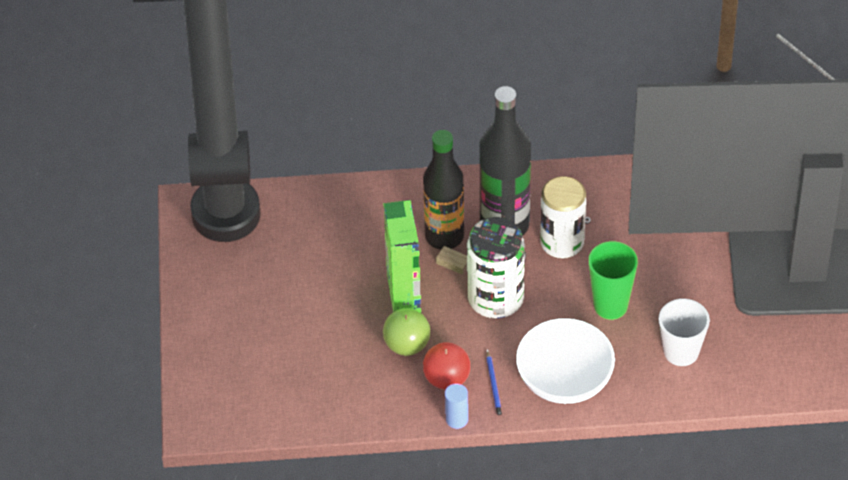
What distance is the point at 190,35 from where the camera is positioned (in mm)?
4105

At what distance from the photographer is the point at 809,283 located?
426.3cm

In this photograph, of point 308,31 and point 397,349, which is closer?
point 397,349

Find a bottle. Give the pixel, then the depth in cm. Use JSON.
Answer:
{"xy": [505, 165], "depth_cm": 418.6}

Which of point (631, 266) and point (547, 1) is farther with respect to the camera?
point (547, 1)

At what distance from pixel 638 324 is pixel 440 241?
0.33m

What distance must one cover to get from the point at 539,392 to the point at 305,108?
1.38m

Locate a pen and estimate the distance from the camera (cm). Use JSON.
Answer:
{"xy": [493, 384], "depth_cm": 416.7}

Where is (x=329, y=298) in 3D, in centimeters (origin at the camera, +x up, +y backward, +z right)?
(-8.7, -427.5, -14.1)

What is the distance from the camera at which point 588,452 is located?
16.003 ft

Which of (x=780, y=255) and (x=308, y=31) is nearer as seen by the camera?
(x=780, y=255)

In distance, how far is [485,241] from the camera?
414.7 centimetres

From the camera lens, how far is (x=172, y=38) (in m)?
5.46

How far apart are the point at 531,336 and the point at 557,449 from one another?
29.16 inches

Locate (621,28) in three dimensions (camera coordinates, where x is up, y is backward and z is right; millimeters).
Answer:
(403, -5457, 376)

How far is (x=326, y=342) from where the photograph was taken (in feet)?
13.87

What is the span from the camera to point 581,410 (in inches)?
163.20

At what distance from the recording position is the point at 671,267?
4.30m

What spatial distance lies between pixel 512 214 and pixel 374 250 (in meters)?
0.22
